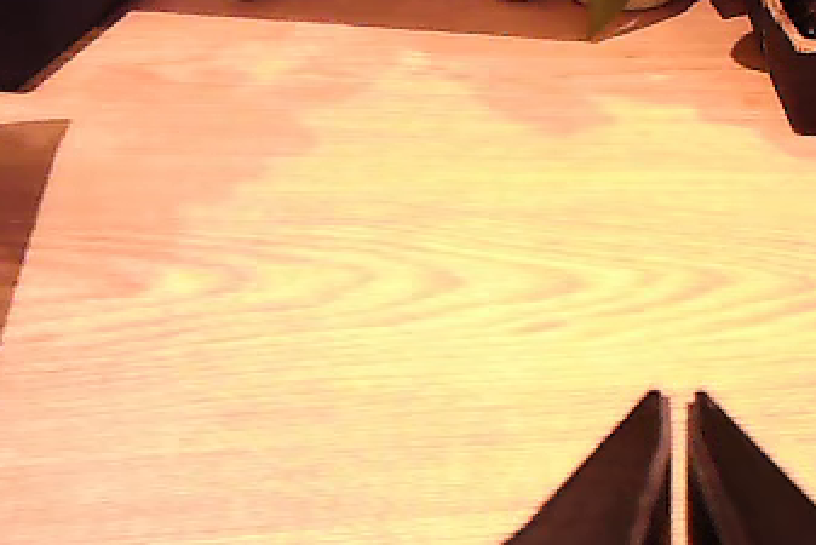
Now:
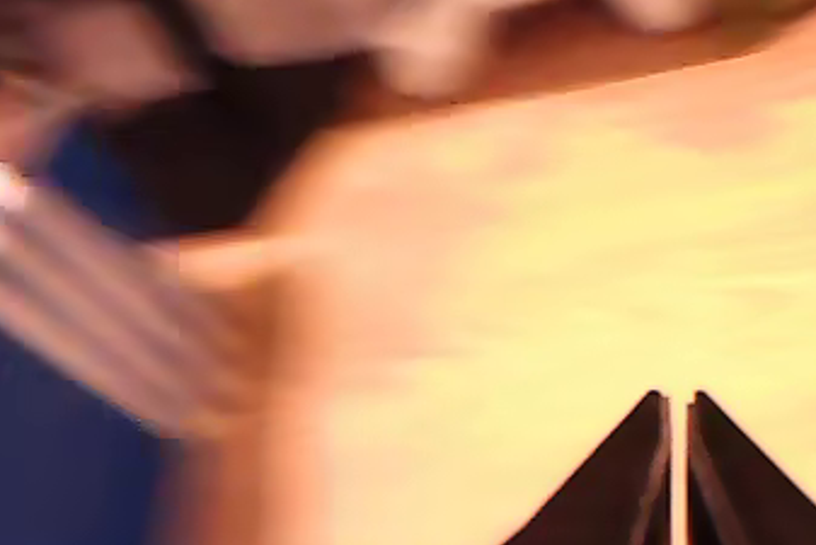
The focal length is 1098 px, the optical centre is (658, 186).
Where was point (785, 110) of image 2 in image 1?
[617, 105]
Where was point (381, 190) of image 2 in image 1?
[173, 81]
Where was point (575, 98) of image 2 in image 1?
[406, 40]
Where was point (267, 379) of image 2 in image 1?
out of view
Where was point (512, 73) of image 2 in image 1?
out of view
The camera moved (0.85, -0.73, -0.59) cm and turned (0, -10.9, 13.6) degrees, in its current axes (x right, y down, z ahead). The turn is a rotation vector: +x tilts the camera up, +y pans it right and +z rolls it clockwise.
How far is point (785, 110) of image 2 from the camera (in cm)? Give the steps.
Match in image 1: (617, 105)
Lens distortion: small
With the camera's turn undone = (617, 105) rotated by (0, 10.9, -13.6) degrees = (807, 91)
Shift in x = 807 - 785 = 22 px
Pixels from centre = 807 - 658 = 149 px
Depth = (focal length * move right - pixels from centre * move ahead) / shift = (1098 * 0.85 - 149 * (-0.59)) / 22 = (933.3 - (-87.91)) / 22 = 1021.21 / 22 = 46.4 cm
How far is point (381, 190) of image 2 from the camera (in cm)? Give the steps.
Match in image 1: (173, 81)
Lens distortion: small
With the camera's turn undone = (173, 81) rotated by (0, 10.9, -13.6) degrees = (394, 174)
Shift in y = 174 - 190 = -16 px
Pixels from centre = 174 - 186 = -12 px
Depth = (focal length * move down - pixels from centre * move ahead) / shift = (1098 * (-0.73) - (-12) * (-0.59)) / (-16) = (-801.54 - 7.08) / (-16) = -808.62 / (-16) = 50.5 cm
